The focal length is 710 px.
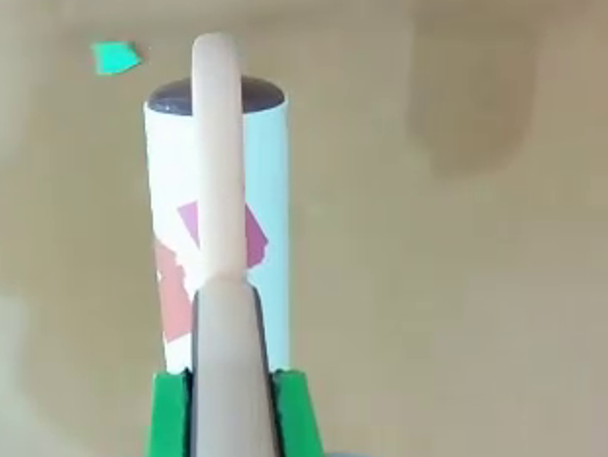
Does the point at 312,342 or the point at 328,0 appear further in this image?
the point at 312,342

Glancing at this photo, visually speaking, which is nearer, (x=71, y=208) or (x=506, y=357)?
(x=506, y=357)

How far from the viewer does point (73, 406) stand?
22.03 inches

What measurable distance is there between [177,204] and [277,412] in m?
0.08

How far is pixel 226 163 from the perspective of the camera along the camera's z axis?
171 millimetres

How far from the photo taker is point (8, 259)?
0.56 meters

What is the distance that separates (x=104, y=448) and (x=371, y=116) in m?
0.37

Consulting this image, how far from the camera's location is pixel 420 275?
0.35 m

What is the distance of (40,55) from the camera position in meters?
0.47

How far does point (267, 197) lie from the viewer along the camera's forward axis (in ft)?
0.62

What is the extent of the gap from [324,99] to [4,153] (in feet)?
0.99

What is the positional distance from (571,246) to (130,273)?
0.960 ft

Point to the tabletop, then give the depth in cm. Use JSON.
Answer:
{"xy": [557, 159], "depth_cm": 29.3}

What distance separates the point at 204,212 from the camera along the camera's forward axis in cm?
17.4

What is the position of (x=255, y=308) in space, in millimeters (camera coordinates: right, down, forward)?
(-11, 19, 164)

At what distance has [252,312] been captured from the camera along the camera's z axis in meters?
0.16

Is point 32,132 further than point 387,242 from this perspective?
Yes

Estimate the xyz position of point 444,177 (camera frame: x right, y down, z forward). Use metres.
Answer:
(0.065, -0.024, 0.326)
